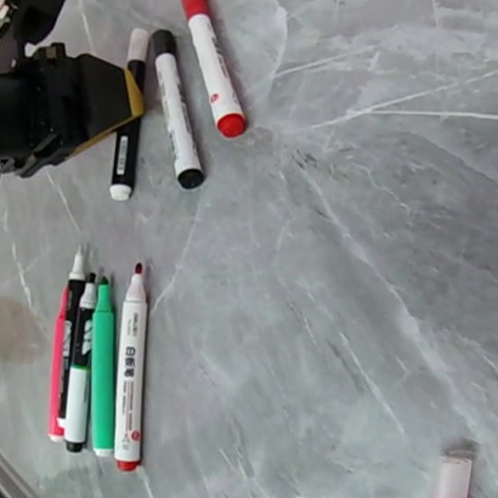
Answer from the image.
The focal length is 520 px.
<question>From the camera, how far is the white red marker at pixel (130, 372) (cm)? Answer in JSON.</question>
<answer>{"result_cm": 31.1}</answer>
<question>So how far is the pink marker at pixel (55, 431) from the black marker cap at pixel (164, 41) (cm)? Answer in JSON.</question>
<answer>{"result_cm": 30.6}</answer>
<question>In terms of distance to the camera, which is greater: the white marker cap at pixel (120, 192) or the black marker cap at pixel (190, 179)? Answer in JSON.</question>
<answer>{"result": "white marker cap"}</answer>
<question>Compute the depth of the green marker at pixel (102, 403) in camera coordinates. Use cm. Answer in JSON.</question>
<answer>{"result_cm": 33.0}</answer>
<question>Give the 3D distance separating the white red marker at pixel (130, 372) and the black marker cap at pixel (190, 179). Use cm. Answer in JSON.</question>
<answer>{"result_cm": 12.3}</answer>
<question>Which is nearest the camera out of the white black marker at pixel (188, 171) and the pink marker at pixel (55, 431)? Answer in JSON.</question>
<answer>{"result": "white black marker"}</answer>
